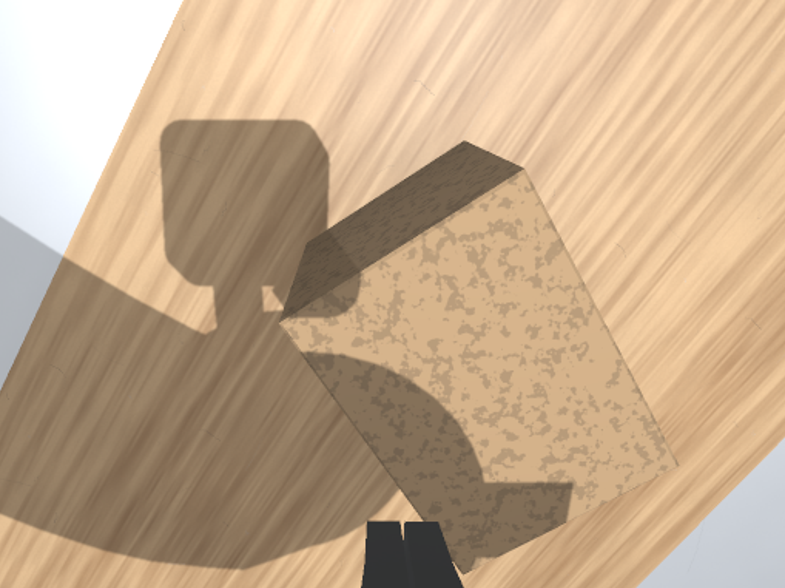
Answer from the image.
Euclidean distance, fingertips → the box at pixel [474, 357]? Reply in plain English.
Measured at the fingertips, my distance to the box at pixel [474, 357] is 50 mm.
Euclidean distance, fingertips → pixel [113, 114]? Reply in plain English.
Measured at the fingertips, my distance to pixel [113, 114] is 175 mm.
